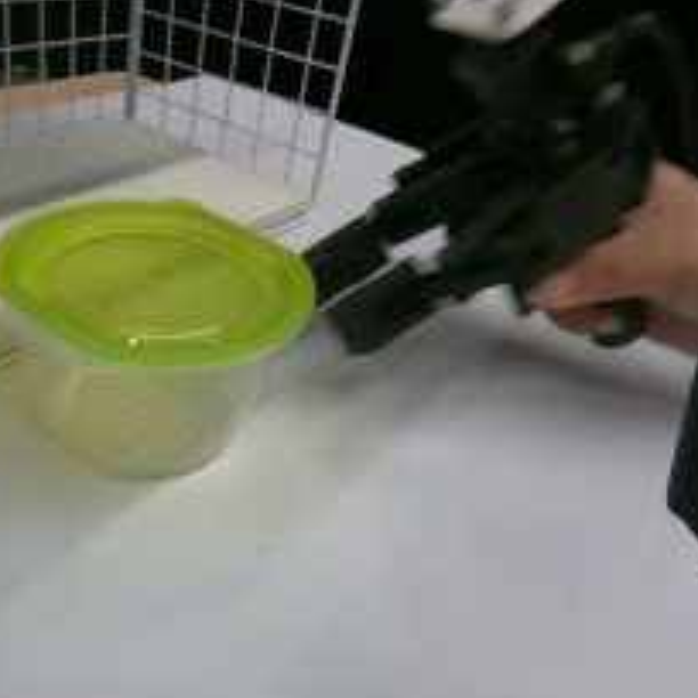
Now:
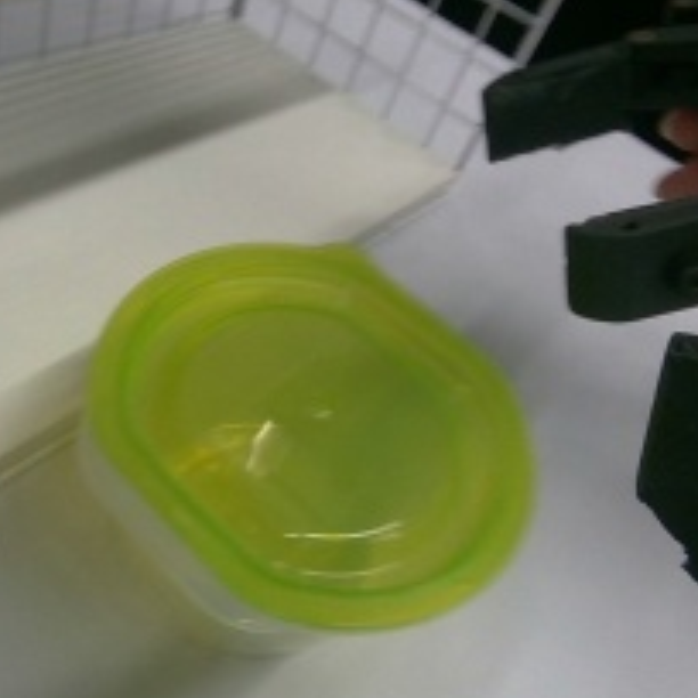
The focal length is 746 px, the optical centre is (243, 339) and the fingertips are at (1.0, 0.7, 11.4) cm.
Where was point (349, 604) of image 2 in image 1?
[188, 355]
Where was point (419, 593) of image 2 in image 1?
[235, 346]
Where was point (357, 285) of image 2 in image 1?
[190, 220]
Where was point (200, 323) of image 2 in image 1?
[70, 243]
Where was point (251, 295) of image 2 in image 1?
[109, 228]
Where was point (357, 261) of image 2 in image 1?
[190, 207]
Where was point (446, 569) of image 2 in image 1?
[253, 335]
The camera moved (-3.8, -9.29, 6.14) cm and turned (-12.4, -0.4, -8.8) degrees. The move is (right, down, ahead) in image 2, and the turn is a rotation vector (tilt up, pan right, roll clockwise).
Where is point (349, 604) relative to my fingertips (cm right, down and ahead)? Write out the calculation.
Match in image 1: (188, 355)
Lens distortion: small
With the camera's turn undone = (188, 355) rotated by (12.4, 0.4, 8.8) degrees = (203, 184)
Shift in y = 184 - 604 = -420 px
Pixels from centre = 184 - 339 = -155 px
Depth = (focal length × move down - pixels from centre × move ahead) / shift = (746 × (-9.29) - (-155) × 6.14) / (-420) = (-6930.34 - (-951.7)) / (-420) = -5978.64 / (-420) = 14.2 cm
Right of the camera = (x - centre x) × depth / focal length = (349 - 243) × 14.2 / 746 = 2.0 cm
Down from the camera = (y - centre y) × depth / focal length = (604 - 339) × 14.2 / 746 = 5.0 cm
Offset = (right, down, depth) - fingertips = (2.0, 5.0, 14.2) - (1.0, 0.7, 11.4) = (1.0, 4.3, 2.8) cm
Between the fingers? no
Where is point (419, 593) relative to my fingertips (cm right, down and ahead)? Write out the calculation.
Match in image 1: (235, 346)
Lens distortion: small
With the camera's turn undone = (235, 346) rotated by (12.4, 0.4, 8.8) degrees = (252, 182)
Shift in y = 182 - 593 = -411 px
Pixels from centre = 182 - 339 = -157 px
Depth = (focal length × move down - pixels from centre × move ahead) / shift = (746 × (-9.29) - (-157) × 6.14) / (-411) = (-6930.34 - (-963.98)) / (-411) = -5966.36 / (-411) = 14.5 cm
Right of the camera = (x - centre x) × depth / focal length = (419 - 243) × 14.5 / 746 = 3.4 cm
Down from the camera = (y - centre y) × depth / focal length = (593 - 339) × 14.5 / 746 = 4.9 cm
Offset = (right, down, depth) - fingertips = (3.4, 4.9, 14.5) - (1.0, 0.7, 11.4) = (2.4, 4.2, 3.1) cm
Between the fingers? no
